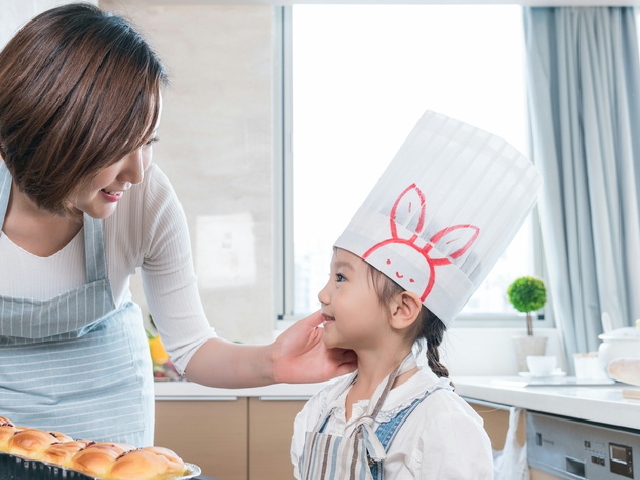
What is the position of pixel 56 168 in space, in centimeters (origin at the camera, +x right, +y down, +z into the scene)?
(-32, -9, 90)

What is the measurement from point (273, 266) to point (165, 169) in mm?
612

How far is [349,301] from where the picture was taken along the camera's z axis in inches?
44.2

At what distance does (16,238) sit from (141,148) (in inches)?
11.4

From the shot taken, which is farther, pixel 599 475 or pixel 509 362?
pixel 509 362

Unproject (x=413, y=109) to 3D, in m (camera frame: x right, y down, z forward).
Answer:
(0.42, -0.59, 3.45)

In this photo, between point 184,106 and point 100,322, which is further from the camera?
point 184,106

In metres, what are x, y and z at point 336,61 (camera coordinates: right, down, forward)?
(0.07, -0.81, 3.46)

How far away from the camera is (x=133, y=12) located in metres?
3.21

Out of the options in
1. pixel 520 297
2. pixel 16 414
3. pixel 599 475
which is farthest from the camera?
pixel 520 297

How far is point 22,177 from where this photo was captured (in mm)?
940

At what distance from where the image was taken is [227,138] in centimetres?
318

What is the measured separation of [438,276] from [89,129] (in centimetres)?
53

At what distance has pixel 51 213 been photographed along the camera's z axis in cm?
102

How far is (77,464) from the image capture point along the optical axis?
659 millimetres

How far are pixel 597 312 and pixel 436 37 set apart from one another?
1.41 metres

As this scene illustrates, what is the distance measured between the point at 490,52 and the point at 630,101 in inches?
24.9

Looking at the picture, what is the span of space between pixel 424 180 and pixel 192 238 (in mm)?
2053

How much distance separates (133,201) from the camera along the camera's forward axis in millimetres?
1155

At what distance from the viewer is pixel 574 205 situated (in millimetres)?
3252

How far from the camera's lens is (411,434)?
1033mm

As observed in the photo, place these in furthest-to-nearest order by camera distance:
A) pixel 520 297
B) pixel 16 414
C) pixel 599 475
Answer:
pixel 520 297, pixel 599 475, pixel 16 414

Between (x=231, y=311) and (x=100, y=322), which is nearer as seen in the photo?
(x=100, y=322)
